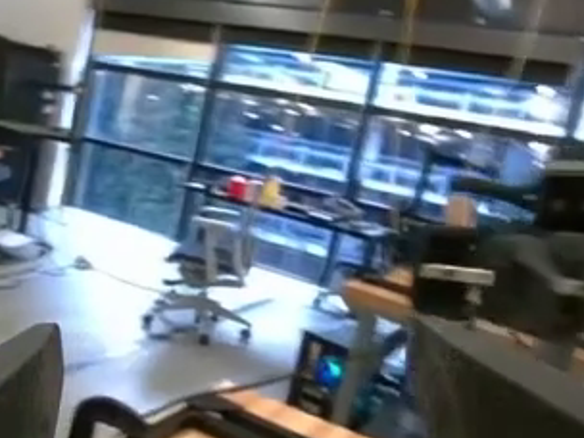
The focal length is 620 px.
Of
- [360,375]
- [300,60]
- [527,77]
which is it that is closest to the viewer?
[360,375]

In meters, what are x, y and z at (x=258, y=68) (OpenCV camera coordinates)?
(-0.290, -1.217, 5.100)

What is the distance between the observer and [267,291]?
16.230 ft

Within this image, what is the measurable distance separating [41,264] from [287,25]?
267.5cm

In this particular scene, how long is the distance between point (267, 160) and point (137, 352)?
2.272m

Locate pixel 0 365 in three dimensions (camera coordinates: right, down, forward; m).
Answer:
(-0.040, 0.020, 0.080)

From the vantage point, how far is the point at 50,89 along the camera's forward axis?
4624mm

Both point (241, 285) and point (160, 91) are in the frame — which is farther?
point (160, 91)

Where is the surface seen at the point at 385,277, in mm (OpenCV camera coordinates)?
(318, 210, 2309)

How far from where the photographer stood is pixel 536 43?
4.620 m

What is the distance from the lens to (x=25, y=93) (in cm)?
439.2

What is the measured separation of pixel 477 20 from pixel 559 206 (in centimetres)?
463.0

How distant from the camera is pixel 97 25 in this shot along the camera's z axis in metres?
5.361

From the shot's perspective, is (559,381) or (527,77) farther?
(527,77)

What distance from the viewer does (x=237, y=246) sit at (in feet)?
12.258

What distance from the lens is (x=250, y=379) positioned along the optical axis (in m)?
3.322

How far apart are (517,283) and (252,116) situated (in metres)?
4.797

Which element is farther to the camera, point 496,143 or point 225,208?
point 496,143

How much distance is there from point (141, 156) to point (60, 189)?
82.7 centimetres

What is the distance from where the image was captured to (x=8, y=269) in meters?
4.010

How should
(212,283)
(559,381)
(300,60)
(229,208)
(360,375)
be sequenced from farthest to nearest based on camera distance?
(300,60) → (229,208) → (212,283) → (360,375) → (559,381)

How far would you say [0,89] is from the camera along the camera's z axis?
416.1 centimetres

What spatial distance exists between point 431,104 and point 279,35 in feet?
4.247
